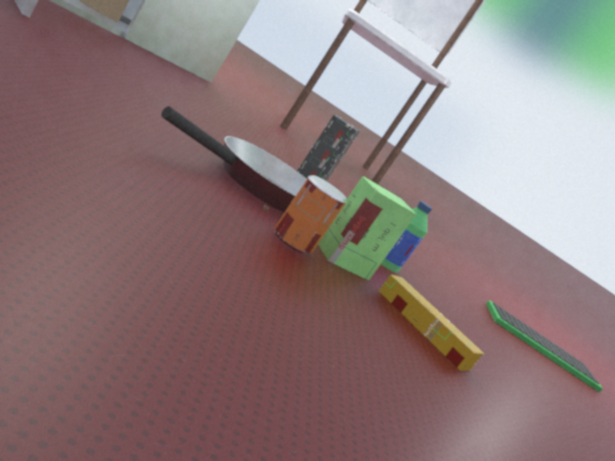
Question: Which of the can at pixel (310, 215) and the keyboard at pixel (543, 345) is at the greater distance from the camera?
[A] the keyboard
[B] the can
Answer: A

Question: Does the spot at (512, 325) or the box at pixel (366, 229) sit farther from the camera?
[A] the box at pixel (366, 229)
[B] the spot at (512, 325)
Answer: B

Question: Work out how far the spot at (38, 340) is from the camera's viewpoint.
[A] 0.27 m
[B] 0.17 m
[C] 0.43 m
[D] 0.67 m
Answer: C

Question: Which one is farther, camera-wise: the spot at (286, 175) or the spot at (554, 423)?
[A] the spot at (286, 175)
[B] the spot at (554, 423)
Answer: A

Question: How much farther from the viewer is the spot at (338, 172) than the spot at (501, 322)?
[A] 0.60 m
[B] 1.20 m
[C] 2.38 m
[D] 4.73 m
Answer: A

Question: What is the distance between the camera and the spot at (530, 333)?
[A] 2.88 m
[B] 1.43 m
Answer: B

